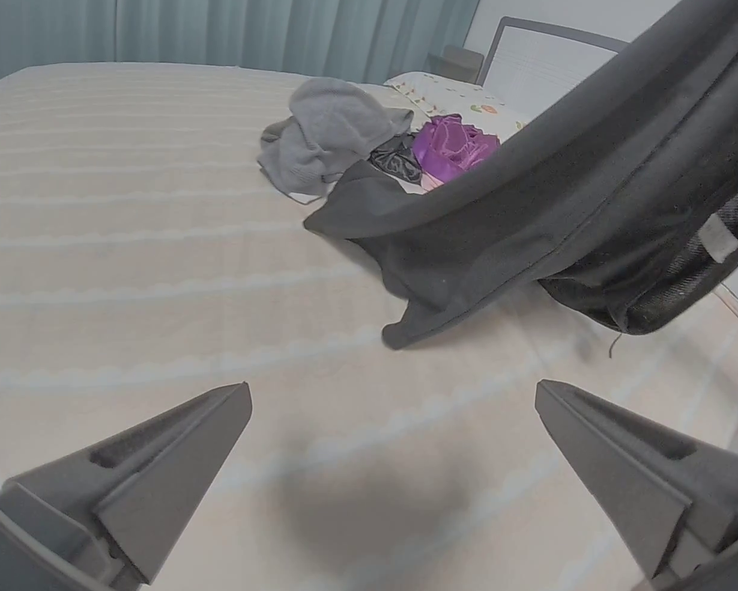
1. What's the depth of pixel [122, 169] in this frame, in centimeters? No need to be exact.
About 33 centimeters from the camera.
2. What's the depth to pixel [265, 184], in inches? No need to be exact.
Roughly 15 inches.
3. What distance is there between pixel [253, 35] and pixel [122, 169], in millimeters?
It comes to 1205 millimeters.
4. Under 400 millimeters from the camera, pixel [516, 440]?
yes
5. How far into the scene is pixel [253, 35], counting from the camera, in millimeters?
Depth: 1034 millimeters.
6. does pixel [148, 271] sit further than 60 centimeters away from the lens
no
